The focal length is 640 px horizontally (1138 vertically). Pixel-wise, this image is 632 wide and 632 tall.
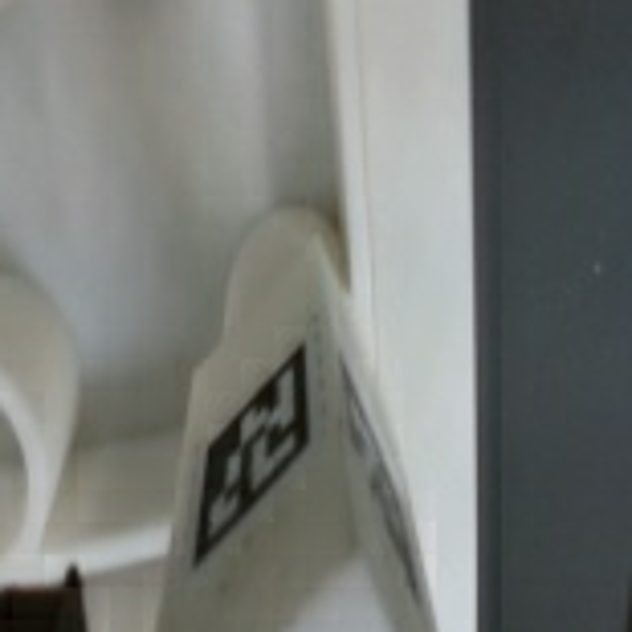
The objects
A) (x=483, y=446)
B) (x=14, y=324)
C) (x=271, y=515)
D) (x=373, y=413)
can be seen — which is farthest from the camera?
(x=483, y=446)

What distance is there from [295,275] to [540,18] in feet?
0.233

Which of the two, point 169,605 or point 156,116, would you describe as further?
point 156,116

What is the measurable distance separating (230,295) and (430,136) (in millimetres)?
52

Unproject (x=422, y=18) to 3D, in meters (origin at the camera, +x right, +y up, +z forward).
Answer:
(0.019, 0.031, 0.118)

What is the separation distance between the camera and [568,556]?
0.182 metres

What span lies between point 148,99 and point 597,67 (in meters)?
0.105

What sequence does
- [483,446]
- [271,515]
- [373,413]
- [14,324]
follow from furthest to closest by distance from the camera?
[483,446] → [14,324] → [373,413] → [271,515]

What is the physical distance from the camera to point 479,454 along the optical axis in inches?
6.79

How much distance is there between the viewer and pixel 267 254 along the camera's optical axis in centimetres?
14.2

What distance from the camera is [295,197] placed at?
0.493ft

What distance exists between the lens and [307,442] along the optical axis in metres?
0.088

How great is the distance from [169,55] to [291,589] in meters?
0.090

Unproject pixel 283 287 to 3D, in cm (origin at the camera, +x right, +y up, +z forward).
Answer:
(-0.6, 0.3, 12.4)

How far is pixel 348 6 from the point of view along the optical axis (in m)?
0.117

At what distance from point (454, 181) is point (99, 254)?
0.081 metres

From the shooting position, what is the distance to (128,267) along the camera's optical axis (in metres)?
0.151

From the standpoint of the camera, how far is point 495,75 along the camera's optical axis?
0.497ft

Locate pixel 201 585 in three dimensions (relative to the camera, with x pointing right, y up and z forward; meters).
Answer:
(-0.015, -0.020, 0.087)

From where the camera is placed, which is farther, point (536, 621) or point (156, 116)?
point (536, 621)

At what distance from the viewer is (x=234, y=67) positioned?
0.143 meters

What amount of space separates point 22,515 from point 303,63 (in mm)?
82

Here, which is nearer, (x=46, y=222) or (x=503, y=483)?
(x=46, y=222)
